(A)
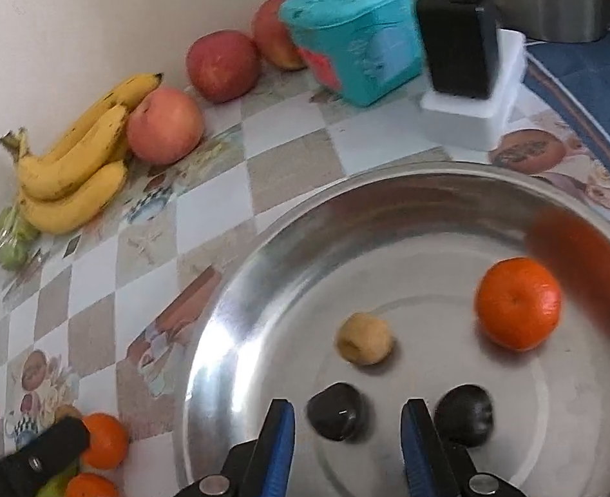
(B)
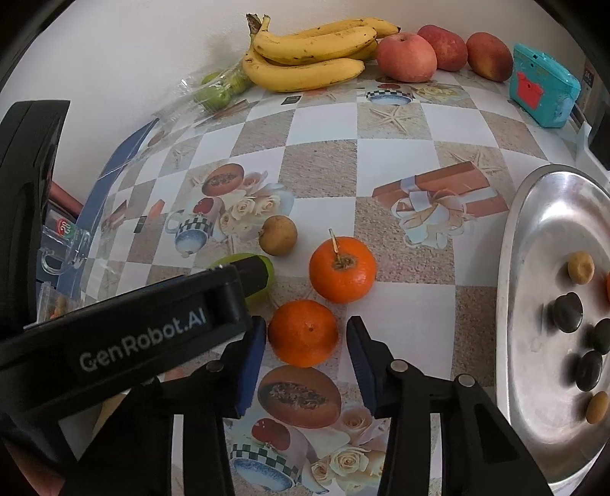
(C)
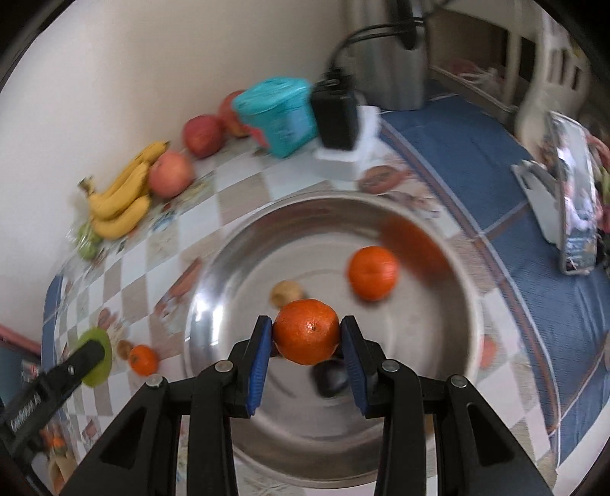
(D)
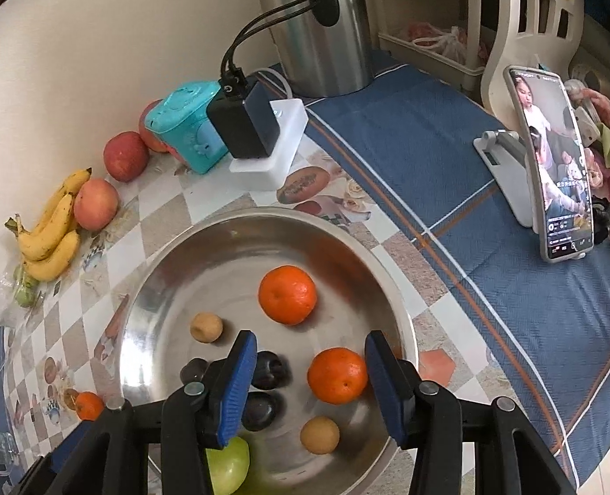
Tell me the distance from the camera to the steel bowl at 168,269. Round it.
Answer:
It's about 0.21 m away.
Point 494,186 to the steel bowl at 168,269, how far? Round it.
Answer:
About 0.30 m, straight-line.
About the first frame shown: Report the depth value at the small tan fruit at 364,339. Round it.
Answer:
0.17 m from the camera.
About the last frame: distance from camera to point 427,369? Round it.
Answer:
Maybe 0.15 m.
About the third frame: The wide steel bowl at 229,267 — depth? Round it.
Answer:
0.21 m or so.
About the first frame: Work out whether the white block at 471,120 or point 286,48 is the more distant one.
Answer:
Point 286,48 is the farther one.
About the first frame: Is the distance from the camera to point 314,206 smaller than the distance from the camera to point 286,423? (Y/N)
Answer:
N
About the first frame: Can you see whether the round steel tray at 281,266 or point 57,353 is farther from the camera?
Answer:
Point 57,353 is the more distant one.
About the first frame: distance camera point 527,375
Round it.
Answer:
Looks like 0.15 m.
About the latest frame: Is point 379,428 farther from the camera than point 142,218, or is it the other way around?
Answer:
Point 142,218 is more distant.
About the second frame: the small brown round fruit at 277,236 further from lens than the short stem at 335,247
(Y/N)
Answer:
Y
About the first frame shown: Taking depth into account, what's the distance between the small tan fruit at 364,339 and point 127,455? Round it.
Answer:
I get 0.18 m.
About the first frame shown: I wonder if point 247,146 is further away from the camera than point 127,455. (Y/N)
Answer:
Y
